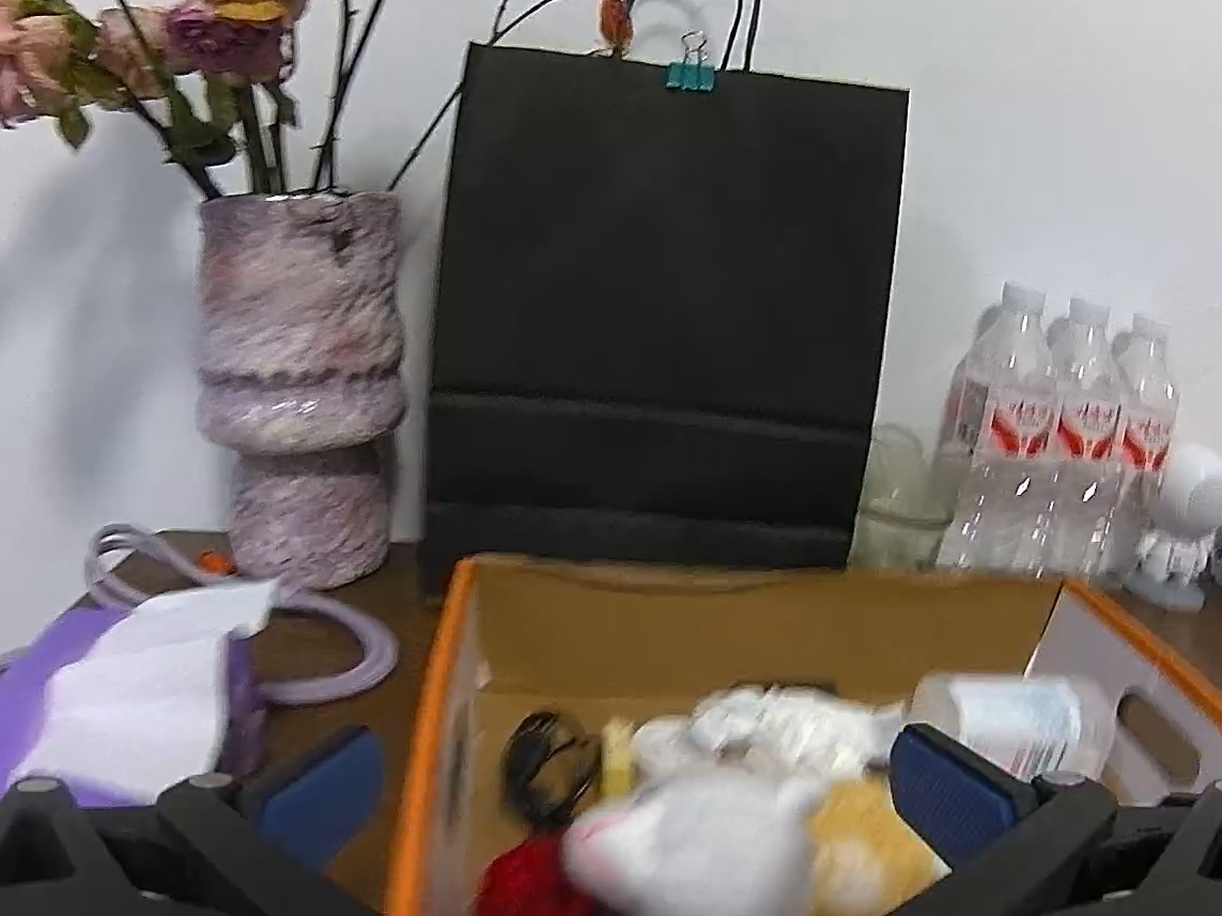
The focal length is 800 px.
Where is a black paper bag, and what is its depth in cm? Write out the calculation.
Position in the image: (669, 273)
Edges: (436, 315), (880, 358)
Size in pixels = √((880 - 436)² + (358 - 315)²) = 446 px
Actual size ≈ 25.0 cm
Depth = focal length · actual size / size in pixels = 800 · 25.0 / 446 = 44.8 cm
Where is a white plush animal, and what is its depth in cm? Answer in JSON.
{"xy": [705, 862], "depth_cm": 17.4}
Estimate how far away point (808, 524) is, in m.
0.473
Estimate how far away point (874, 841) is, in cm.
23.1
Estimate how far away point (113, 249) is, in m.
0.488
